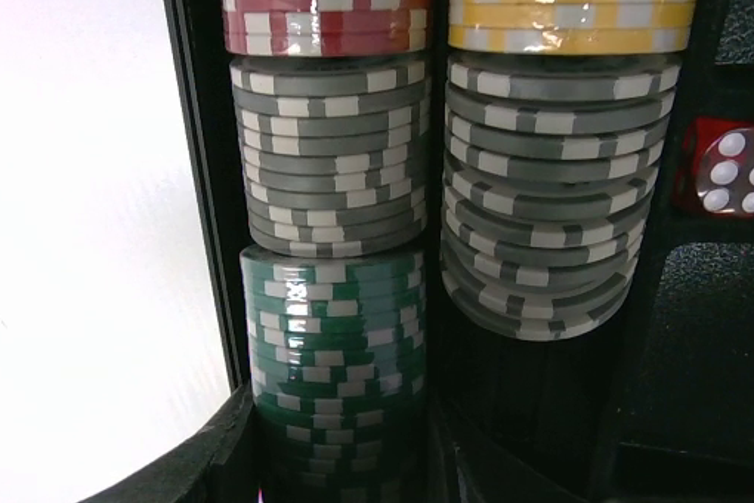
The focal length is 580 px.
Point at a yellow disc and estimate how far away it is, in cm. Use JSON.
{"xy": [556, 42], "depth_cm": 8.5}
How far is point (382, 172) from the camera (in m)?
0.109
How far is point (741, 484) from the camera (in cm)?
15.0
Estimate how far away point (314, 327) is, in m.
0.114
